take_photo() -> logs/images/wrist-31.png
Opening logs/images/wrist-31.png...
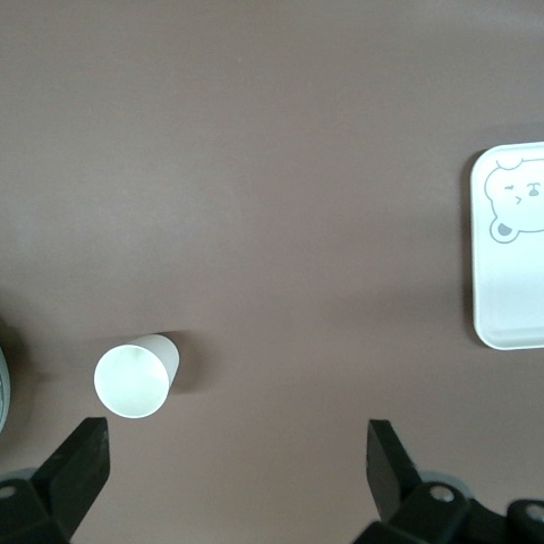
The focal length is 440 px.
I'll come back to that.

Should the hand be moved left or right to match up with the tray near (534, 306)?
Right, no doubt.
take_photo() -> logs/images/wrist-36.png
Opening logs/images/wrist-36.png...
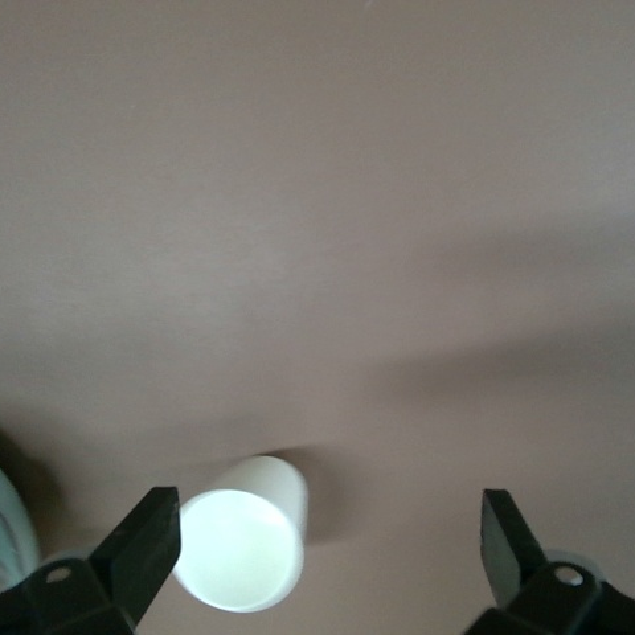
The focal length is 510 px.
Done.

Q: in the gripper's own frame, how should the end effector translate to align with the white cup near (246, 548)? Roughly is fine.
It needs 58 mm to the left and 81 mm down.
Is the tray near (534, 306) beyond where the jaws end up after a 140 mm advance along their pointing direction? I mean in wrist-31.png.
yes
